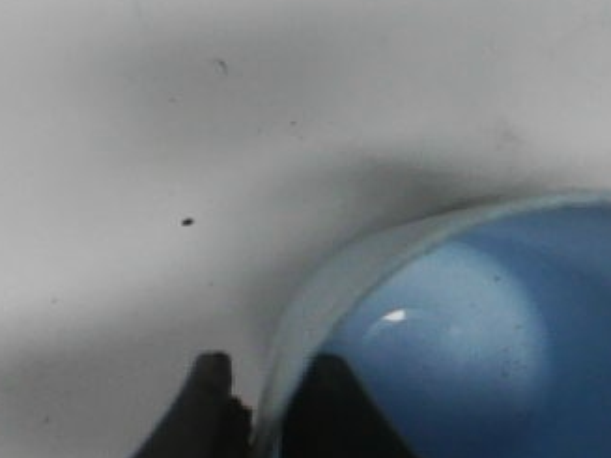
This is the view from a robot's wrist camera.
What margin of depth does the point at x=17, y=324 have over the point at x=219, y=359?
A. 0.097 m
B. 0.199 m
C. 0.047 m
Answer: C.
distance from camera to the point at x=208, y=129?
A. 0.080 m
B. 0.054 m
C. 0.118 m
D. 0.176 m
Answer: D.
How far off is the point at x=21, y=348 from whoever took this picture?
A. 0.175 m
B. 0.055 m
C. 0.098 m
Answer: A.
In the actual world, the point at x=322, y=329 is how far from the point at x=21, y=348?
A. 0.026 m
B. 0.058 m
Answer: B.
